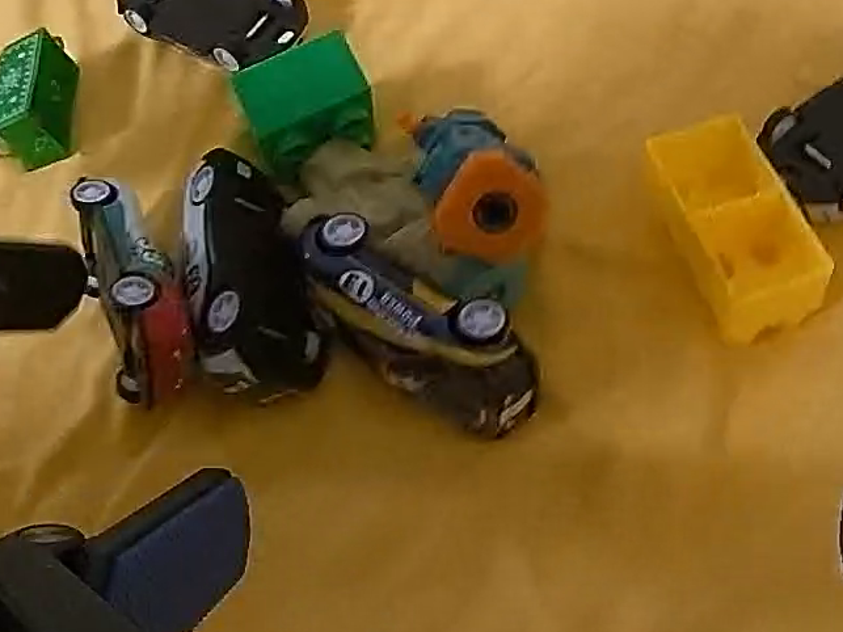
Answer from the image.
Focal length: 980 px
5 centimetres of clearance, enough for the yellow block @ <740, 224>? Yes
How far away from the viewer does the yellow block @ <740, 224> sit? About 19.9 centimetres from the camera.
